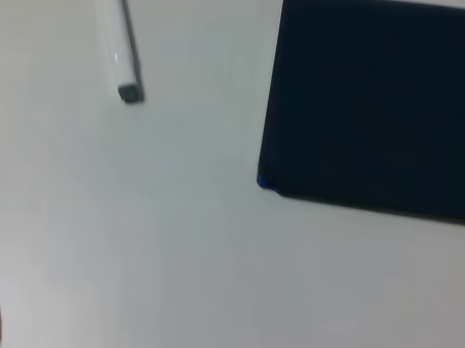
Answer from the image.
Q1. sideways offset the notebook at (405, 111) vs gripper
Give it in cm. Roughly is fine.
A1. Laterally, the notebook at (405, 111) lies away from the gripper tips by 11 cm to the right.

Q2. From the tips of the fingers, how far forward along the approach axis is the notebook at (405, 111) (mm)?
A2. In the gripper's forward direction, the gap from the tips to the notebook at (405, 111) measures 270 mm.

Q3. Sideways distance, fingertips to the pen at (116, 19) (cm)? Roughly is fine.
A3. Centering the tool tip on the pen at (116, 19) calls for a sideways translation of 8 cm to the left.

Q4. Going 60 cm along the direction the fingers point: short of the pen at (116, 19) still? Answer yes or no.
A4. No

